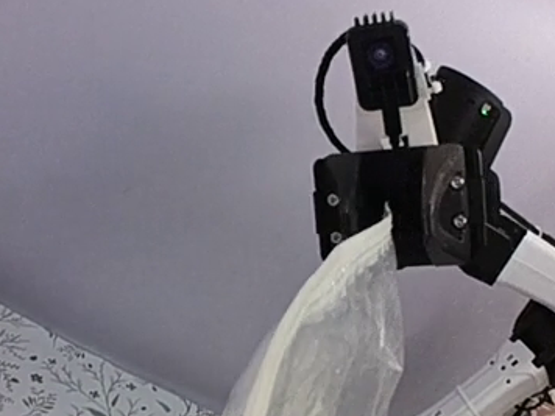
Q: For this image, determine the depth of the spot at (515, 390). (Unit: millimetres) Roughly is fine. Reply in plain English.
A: Around 523 mm.
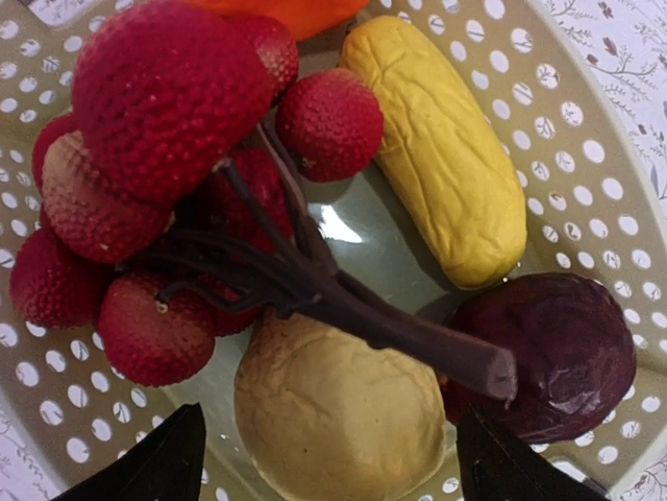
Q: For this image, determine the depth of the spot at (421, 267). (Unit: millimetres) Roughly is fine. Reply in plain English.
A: Around 158 mm.
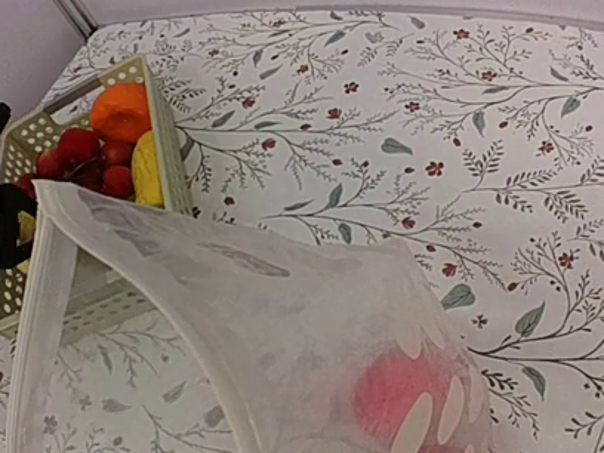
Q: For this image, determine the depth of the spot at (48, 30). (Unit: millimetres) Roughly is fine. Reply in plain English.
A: Around 752 mm.
